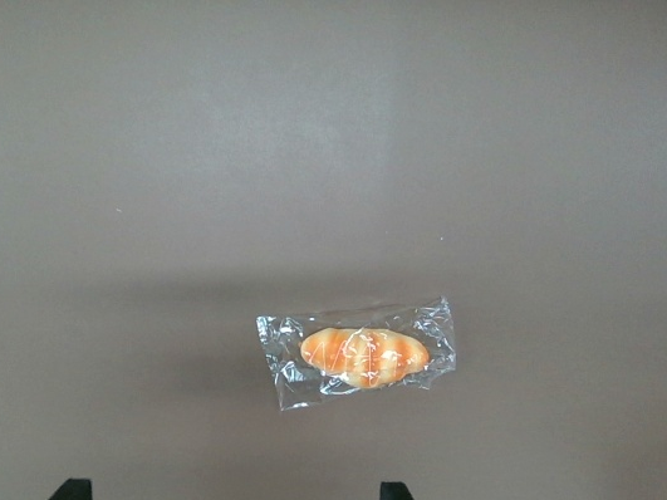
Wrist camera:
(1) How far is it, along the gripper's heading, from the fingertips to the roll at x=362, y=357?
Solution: around 0.322 metres
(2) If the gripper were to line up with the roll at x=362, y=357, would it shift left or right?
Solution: right
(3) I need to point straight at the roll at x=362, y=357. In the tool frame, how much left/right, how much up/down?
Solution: right by 0.108 metres / down by 0.051 metres
